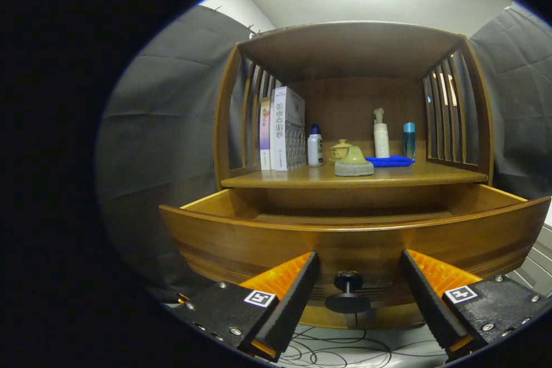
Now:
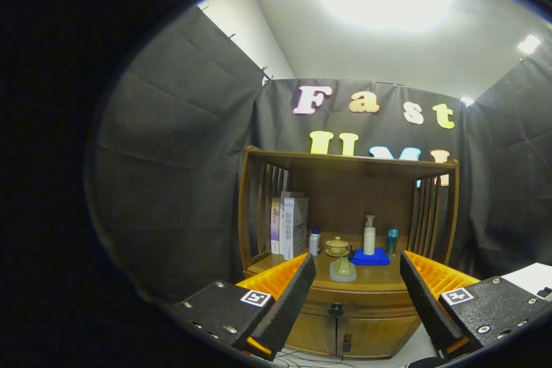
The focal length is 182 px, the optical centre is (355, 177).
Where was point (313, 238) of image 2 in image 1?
[312, 141]
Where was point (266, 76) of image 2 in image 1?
[252, 32]
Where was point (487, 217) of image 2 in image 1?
[503, 140]
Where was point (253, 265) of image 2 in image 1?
[232, 179]
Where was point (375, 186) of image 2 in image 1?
[380, 86]
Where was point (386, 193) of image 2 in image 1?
[393, 94]
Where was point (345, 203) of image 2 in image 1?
[348, 107]
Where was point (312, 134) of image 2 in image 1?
hidden
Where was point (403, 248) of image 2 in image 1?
[421, 156]
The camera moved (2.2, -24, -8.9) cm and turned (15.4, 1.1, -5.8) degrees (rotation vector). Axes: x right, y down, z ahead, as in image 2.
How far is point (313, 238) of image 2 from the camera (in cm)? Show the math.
Match in image 1: (312, 141)
Lens distortion: too large to triangulate
Depth by eye ~ 58.3 cm
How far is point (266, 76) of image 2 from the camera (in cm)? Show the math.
Match in image 1: (252, 32)
Lens distortion: too large to triangulate
Depth by eye ~ 132.7 cm
